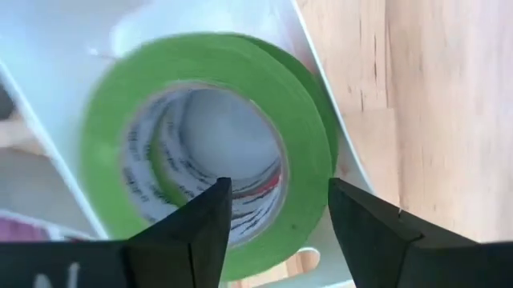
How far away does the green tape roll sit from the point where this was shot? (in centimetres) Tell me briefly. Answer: 10.5 centimeters or so.
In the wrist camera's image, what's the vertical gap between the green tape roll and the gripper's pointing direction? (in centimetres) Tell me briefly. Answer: It's 5.1 centimeters up.
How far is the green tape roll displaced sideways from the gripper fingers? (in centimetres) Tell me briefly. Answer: It's 2.3 centimeters left.
